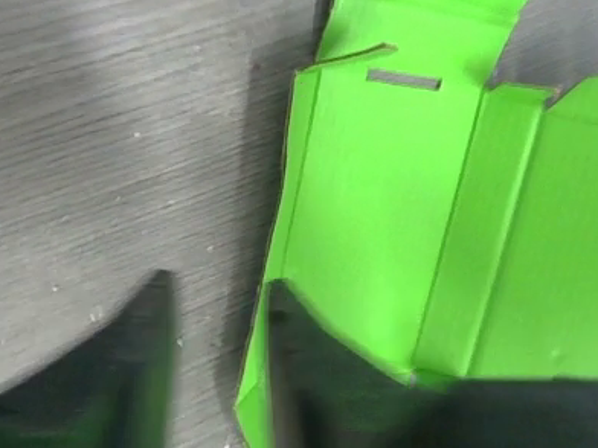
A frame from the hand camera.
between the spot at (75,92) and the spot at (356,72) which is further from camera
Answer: the spot at (356,72)
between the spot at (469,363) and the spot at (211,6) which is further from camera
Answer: the spot at (469,363)
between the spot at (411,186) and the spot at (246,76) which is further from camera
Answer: the spot at (411,186)
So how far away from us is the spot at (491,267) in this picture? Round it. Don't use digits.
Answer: twenty-eight centimetres
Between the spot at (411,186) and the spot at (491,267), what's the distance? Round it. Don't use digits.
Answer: five centimetres
